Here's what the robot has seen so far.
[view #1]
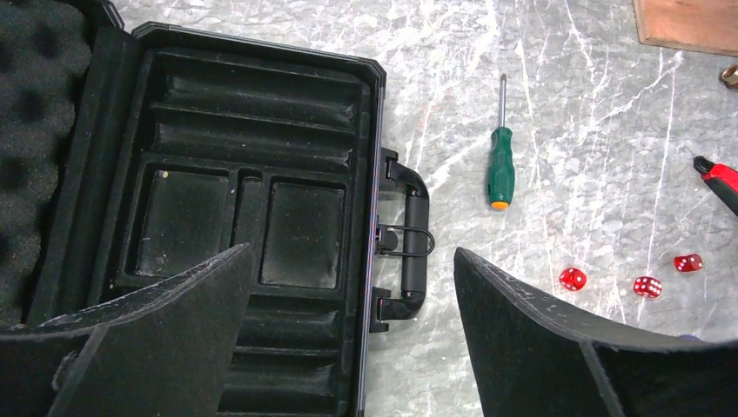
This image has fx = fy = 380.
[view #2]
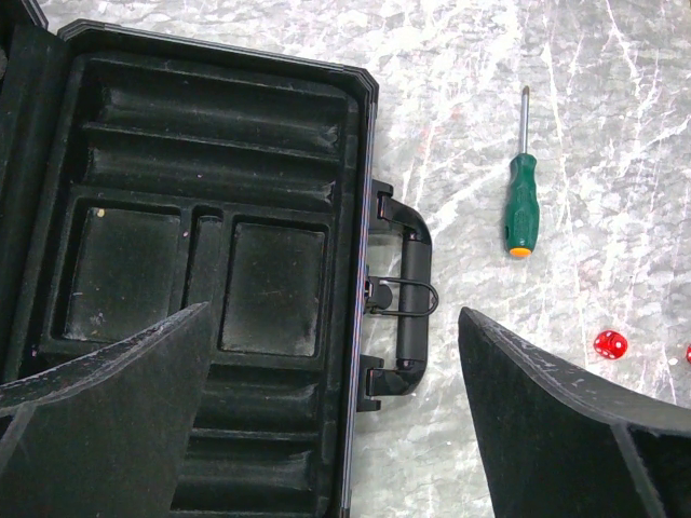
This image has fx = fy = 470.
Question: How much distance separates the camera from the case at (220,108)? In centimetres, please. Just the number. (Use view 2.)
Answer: 35.0

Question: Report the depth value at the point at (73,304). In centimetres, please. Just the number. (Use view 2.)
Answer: 31.2

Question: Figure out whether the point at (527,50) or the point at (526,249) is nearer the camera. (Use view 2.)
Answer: point at (526,249)

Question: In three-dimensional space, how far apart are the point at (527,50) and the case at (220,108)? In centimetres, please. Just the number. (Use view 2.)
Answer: 28.7

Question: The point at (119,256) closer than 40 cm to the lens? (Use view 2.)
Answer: yes

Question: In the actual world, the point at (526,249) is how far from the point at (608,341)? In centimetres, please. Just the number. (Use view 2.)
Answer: 10.2

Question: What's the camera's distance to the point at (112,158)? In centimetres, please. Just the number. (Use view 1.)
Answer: 28.9

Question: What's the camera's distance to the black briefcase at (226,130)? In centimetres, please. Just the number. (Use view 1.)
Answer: 34.1

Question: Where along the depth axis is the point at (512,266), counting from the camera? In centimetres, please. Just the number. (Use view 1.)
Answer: 38.2

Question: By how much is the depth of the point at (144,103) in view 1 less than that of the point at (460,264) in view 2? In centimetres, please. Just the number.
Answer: 6.4

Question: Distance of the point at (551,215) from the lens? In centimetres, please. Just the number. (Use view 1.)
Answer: 40.3

